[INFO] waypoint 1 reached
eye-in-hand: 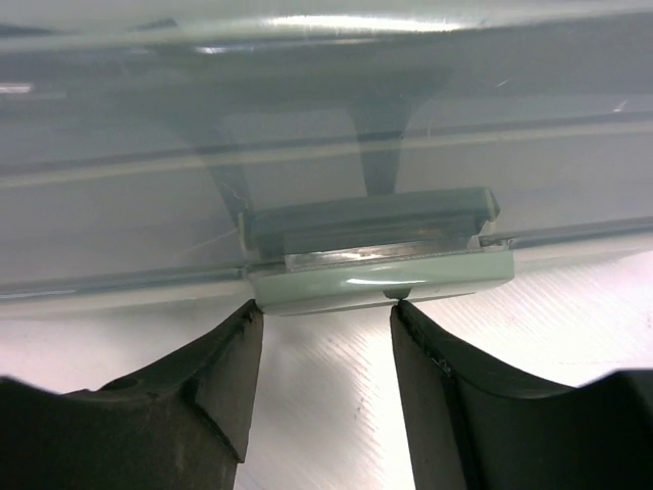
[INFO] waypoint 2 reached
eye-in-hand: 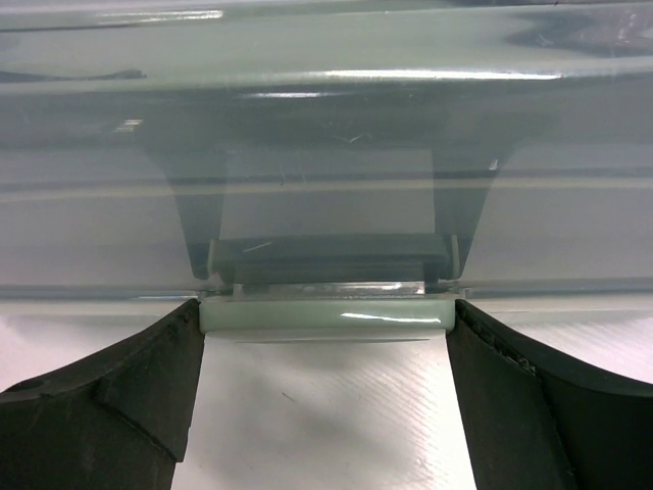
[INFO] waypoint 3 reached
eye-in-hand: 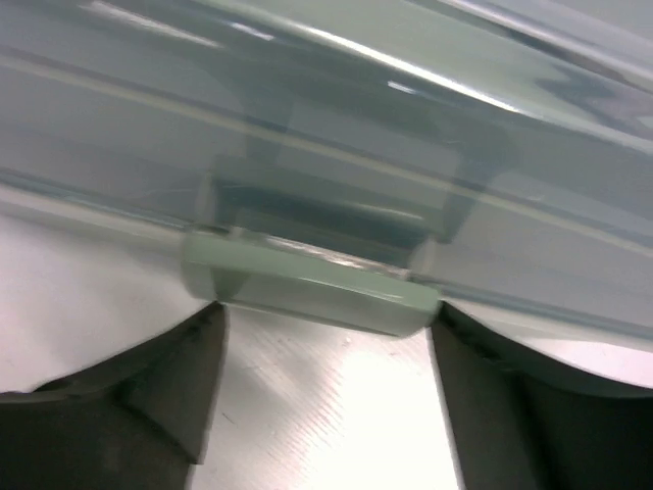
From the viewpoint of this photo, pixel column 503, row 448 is 0.085 metres away.
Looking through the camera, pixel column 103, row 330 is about 0.240 metres away.
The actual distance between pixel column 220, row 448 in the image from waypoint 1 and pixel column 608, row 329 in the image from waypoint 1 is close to 0.270 metres.
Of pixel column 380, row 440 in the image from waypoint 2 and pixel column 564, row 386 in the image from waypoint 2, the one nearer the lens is pixel column 564, row 386 in the image from waypoint 2.
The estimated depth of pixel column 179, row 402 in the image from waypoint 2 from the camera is 0.116 metres.
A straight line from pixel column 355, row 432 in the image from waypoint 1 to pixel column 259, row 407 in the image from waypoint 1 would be 0.059 metres long.
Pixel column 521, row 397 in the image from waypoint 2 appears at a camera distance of 0.087 metres.
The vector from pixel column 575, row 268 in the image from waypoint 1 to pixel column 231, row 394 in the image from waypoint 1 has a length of 0.254 metres.
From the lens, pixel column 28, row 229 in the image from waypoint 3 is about 0.246 metres away.
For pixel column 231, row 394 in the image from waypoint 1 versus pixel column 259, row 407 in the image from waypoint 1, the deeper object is pixel column 259, row 407 in the image from waypoint 1.
